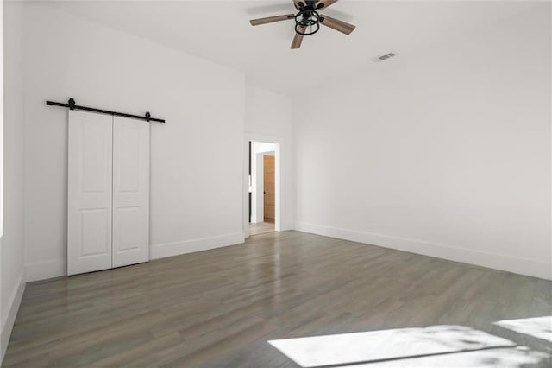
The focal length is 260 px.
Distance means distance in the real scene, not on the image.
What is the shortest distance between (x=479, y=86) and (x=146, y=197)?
526 centimetres

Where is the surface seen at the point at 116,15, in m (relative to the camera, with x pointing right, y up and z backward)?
(-2.13, 2.23, -3.51)

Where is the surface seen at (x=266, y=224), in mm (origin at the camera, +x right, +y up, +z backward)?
(-291, -1177, -7730)

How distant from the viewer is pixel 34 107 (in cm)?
322

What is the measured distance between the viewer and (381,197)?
5.11 metres

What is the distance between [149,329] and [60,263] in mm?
2127

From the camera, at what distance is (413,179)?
4652mm

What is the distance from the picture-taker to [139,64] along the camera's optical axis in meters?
4.04

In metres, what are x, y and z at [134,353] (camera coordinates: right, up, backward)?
(-0.98, -1.18, -1.83)

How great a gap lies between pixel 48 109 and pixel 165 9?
1936mm

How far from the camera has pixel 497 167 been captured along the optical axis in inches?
146

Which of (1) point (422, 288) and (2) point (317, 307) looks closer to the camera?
(2) point (317, 307)

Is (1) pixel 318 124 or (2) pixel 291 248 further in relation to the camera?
(1) pixel 318 124

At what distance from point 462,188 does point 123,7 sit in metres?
5.38

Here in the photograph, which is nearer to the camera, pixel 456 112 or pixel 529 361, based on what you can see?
pixel 529 361

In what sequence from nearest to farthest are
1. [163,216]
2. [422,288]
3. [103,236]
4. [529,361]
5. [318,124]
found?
[529,361], [422,288], [103,236], [163,216], [318,124]

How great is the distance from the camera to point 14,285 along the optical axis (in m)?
2.49

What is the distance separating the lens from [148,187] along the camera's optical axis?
4074 mm

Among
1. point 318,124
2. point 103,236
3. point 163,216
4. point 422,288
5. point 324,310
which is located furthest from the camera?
point 318,124

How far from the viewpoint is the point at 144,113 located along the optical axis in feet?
13.4

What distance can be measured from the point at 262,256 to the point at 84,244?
249 cm

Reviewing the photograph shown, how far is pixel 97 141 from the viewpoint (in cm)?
359

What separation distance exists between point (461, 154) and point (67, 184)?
18.4 feet
